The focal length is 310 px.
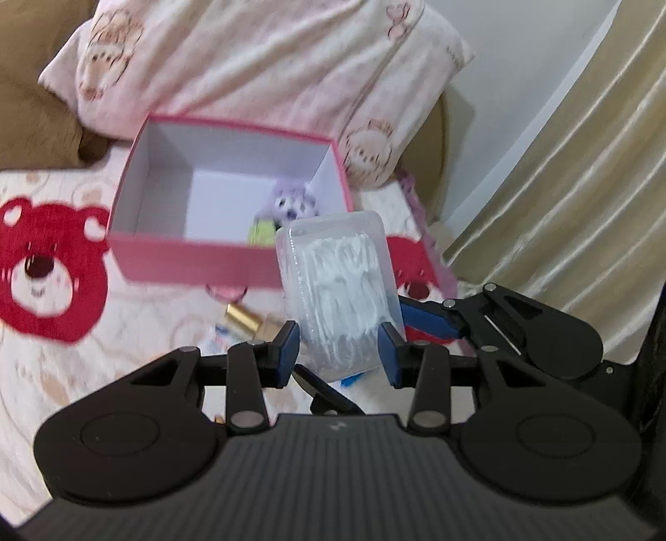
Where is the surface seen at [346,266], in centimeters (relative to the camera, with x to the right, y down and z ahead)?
(0.5, 0.0, 16.0)

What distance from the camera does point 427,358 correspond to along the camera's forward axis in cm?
9.0

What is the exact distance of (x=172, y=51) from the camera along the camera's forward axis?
31.2cm

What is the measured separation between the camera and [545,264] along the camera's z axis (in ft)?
2.00

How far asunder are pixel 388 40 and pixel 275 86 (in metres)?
0.19

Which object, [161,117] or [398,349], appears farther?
[161,117]

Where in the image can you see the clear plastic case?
(339, 287)

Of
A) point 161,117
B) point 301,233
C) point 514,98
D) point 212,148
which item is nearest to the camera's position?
point 301,233

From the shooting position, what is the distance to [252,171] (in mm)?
455

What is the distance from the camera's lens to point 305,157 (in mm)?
451

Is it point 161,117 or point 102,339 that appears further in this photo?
point 161,117

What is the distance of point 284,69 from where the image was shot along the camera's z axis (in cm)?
38.3

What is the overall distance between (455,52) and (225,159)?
1.420 ft

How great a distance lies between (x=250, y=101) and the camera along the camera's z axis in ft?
1.32

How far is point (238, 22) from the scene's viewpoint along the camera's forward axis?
1.063 ft

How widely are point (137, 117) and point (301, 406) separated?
1.535 feet

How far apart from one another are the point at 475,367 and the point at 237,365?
0.241ft

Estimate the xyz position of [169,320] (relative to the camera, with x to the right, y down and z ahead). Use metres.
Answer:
(-0.198, 0.064, 0.323)
